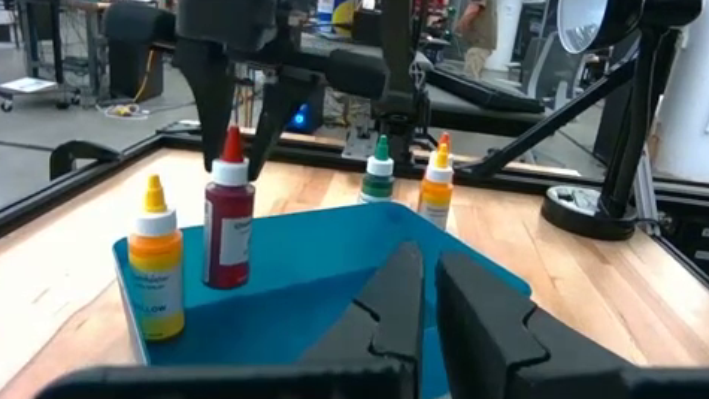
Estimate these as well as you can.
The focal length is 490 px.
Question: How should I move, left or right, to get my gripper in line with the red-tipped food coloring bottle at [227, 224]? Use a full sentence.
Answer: Relative to my fingers, the red-tipped food coloring bottle at [227, 224] is on my left.

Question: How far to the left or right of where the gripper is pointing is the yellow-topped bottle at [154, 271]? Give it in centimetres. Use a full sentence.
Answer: Centering the tool tip on the yellow-topped bottle at [154, 271] calls for a sideways translation of 18.2 centimetres left.

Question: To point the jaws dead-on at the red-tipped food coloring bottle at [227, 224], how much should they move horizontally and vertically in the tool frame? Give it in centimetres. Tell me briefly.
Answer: Move the gripper 13.2 centimetres left and 9.7 centimetres down.

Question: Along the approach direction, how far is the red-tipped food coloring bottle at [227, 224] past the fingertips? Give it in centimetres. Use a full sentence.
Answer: For the fingertips to be even with the red-tipped food coloring bottle at [227, 224], the arm must advance 22.9 centimetres.

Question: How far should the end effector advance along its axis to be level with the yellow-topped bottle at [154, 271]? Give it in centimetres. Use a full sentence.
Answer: The remaining forward travel before the fingers are even with the yellow-topped bottle at [154, 271] is 20.7 centimetres.

